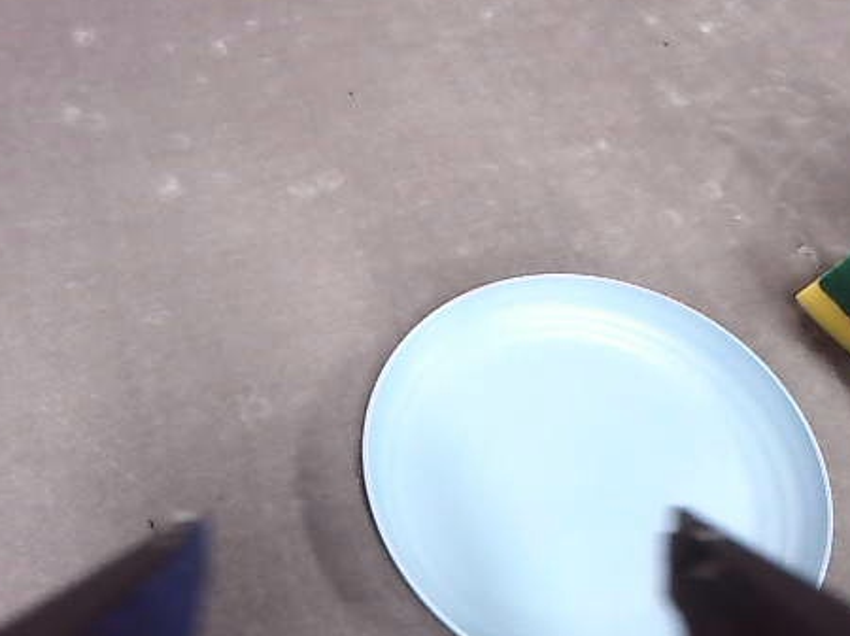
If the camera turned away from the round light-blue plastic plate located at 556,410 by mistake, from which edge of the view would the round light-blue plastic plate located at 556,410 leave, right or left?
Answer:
Right.
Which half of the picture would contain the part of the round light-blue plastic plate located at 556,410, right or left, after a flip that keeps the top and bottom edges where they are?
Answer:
Left.
